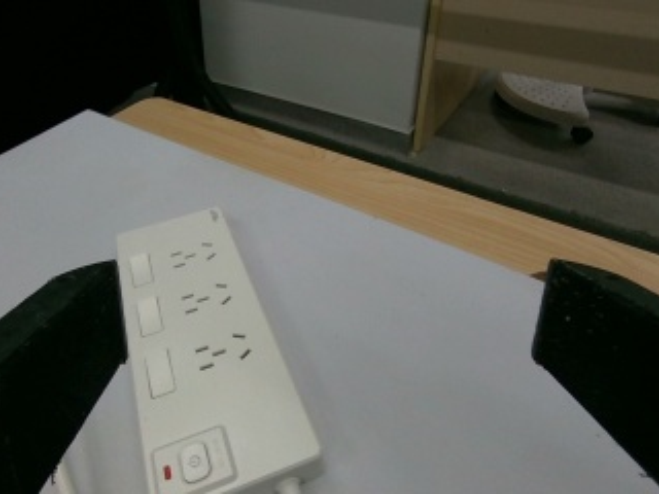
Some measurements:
Say the depth of the spot at <511, 132>. Answer in inches. Tell me briefly.
=> 66.1 inches, roughly.
Which is the far one, the spot at <552, 138> or the spot at <367, 315>? Tell me briefly.
=> That's the spot at <552, 138>.
How far is the spot at <643, 283> from me, looking through this camera? Answer in inches. Tell me briefly.
=> It's roughly 14.0 inches from the lens.
what depth is the spot at <180, 359> at
Answer in inches. Tell me briefly.
=> It's 10.1 inches away.
Quick one: depth of the spot at <237, 326>? Answer in inches. Tell me briefly.
=> I'd estimate 10.8 inches.
What distance is the spot at <361, 68> from the camera at? Answer in inches. Tell me briefly.
=> Its depth is about 58.2 inches.
